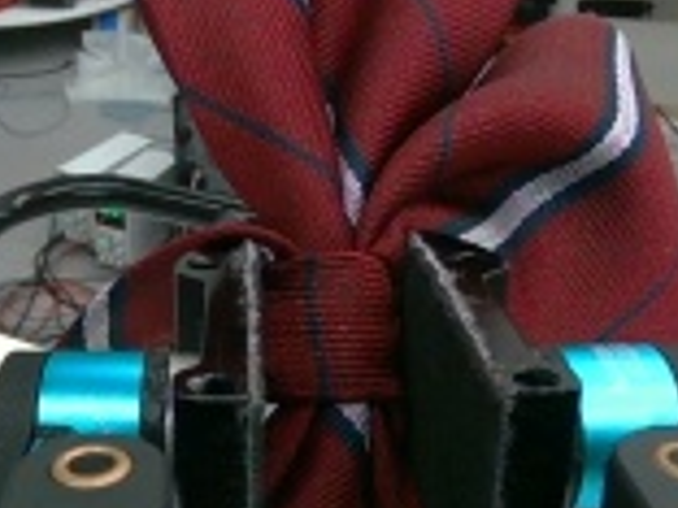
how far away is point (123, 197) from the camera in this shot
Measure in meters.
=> Around 0.200 m.
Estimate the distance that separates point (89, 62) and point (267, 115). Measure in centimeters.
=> Estimated: 256.7 cm.
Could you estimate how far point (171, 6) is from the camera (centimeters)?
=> That's 9.2 cm.
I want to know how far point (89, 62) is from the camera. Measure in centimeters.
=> Depth: 251.7 cm.
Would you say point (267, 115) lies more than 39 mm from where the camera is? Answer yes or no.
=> Yes.
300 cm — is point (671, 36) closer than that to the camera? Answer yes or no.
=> Yes.
